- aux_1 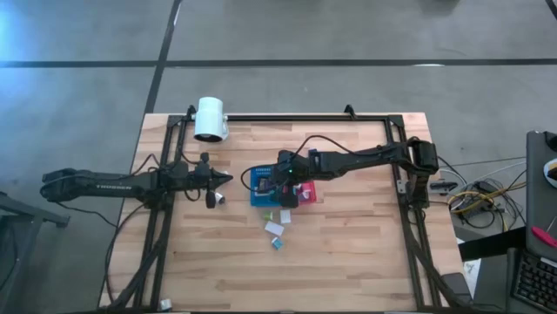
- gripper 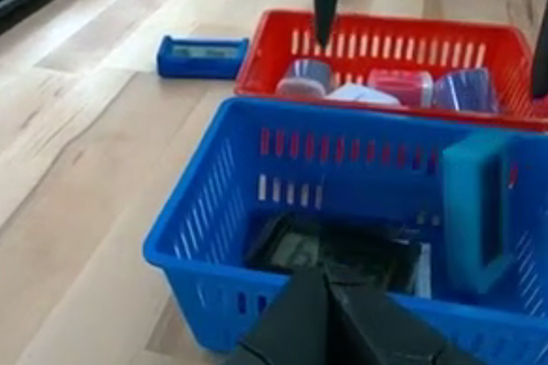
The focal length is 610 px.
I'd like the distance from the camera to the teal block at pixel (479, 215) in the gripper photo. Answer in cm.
Close to 24.5 cm.

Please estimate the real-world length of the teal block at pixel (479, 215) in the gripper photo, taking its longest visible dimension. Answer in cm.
Best guess, 6.9 cm.

